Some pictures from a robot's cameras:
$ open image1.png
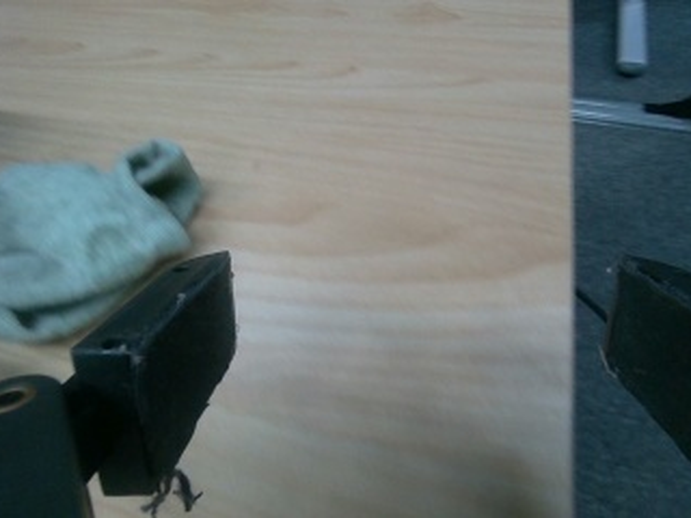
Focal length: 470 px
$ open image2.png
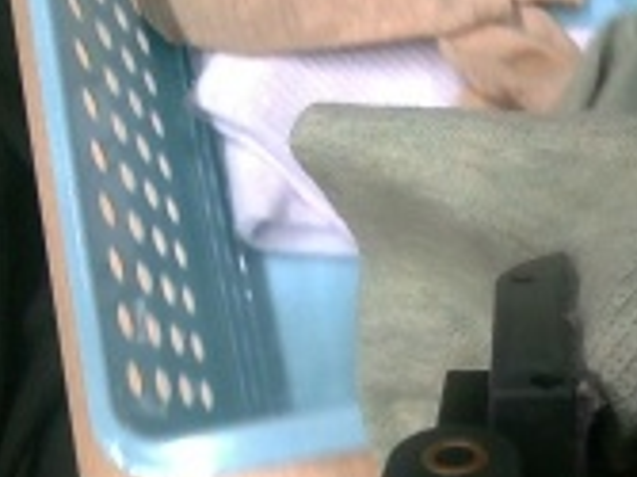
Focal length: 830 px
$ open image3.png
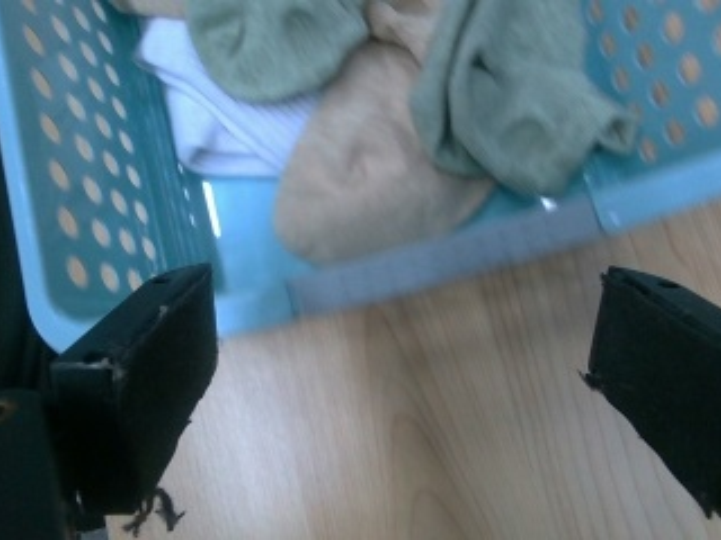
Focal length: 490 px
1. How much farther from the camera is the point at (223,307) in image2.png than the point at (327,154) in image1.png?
8.1 centimeters
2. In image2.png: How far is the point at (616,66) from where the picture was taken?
23.2 centimeters
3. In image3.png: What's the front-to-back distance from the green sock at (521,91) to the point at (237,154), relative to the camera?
2.8 centimeters
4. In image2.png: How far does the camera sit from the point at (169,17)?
29.4 centimeters
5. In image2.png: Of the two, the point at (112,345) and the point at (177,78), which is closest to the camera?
The point at (112,345)
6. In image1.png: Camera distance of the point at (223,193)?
19.8 centimeters
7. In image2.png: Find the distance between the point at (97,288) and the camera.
21.5 centimeters
